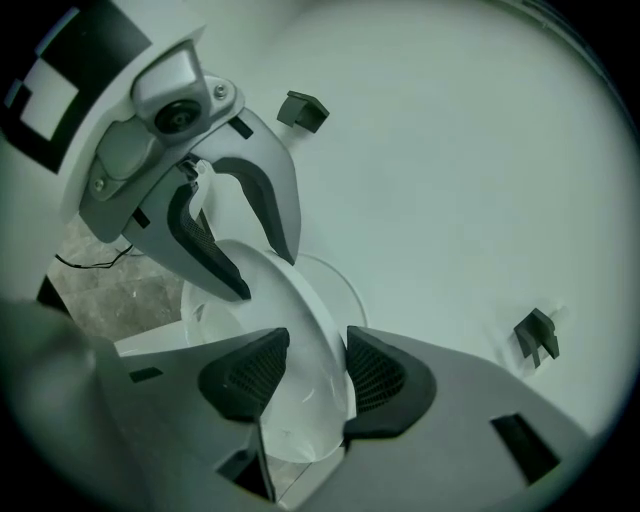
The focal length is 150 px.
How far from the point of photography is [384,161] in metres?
0.393

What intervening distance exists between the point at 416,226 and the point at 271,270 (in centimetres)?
41.3

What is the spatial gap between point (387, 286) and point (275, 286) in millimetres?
411

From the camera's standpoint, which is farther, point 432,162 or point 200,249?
point 432,162

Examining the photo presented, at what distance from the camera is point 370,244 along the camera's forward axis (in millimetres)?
450

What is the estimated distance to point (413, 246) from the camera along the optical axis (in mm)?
387

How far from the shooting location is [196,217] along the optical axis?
0.777 m

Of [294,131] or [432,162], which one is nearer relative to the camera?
[432,162]

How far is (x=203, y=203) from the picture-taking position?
1.022m

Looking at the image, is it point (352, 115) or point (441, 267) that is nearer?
point (441, 267)

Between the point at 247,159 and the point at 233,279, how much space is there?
0.078 meters

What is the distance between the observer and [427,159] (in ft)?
1.082

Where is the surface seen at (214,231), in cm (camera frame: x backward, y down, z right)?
(-94.6, -15.5, -73.6)

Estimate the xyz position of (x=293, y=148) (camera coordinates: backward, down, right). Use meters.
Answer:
(-0.545, -0.431, -0.102)

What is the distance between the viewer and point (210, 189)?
93.7 cm

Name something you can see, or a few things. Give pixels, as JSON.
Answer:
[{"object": "lid", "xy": [291, 321]}]

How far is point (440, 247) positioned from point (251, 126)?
0.469 m

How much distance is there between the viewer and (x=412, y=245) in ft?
1.273
